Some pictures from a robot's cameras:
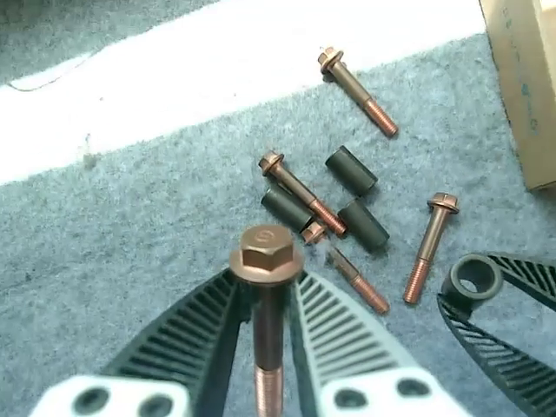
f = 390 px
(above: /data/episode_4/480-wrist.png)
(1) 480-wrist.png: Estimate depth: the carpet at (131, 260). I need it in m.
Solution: 0.279 metres.
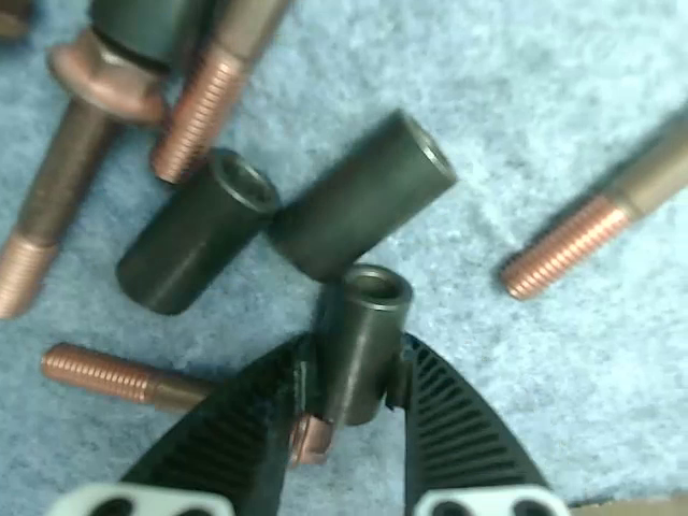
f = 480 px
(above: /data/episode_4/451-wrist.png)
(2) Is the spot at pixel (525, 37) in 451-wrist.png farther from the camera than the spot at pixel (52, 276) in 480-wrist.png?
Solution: No.
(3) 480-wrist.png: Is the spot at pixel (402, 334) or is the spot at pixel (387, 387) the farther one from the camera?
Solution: The spot at pixel (402, 334).
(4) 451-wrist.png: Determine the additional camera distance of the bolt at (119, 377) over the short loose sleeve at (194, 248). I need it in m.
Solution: 0.025 metres.
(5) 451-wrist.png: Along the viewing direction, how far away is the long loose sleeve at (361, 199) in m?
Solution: 0.088 metres.
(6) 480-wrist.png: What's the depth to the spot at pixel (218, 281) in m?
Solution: 0.118 metres.
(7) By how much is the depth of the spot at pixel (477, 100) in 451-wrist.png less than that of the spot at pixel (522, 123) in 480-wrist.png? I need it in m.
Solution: 0.154 metres.
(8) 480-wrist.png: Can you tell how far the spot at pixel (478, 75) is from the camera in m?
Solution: 0.273 metres.
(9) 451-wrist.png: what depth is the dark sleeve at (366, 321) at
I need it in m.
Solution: 0.096 metres.
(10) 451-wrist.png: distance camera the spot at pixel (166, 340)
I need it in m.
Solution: 0.122 metres.
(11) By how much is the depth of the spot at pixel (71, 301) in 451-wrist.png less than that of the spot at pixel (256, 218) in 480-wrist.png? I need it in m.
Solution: 0.157 metres.
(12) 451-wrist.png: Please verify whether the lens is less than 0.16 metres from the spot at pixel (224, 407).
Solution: Yes.
